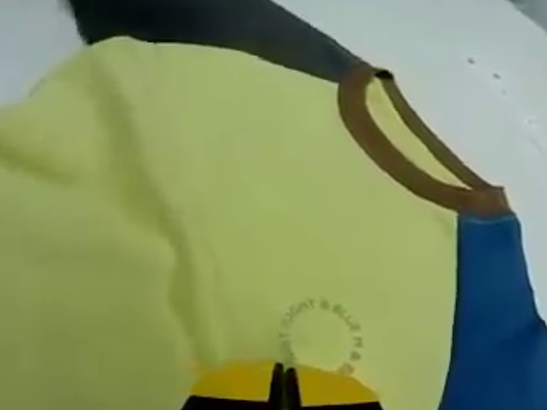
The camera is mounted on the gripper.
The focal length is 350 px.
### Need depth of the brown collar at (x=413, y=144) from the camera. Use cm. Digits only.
20.1

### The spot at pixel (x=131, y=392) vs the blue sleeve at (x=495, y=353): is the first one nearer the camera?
Yes

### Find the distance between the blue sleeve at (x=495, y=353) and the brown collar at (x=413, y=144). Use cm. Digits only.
13.1

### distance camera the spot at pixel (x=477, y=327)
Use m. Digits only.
0.135

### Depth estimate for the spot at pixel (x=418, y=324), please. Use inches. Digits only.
5.3

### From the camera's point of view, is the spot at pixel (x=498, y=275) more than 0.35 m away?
No

